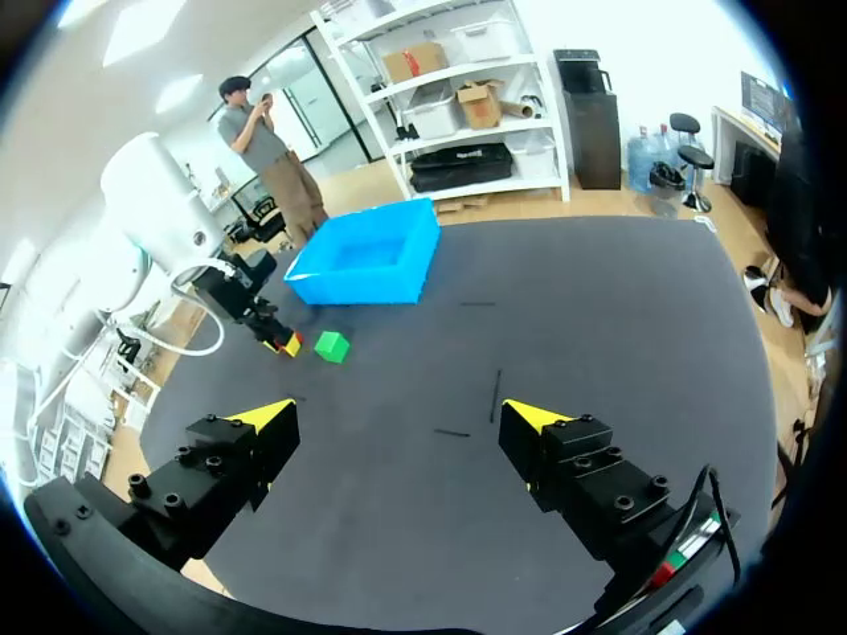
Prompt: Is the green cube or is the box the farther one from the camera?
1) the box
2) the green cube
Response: 1

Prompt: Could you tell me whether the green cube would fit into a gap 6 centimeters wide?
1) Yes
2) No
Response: 1

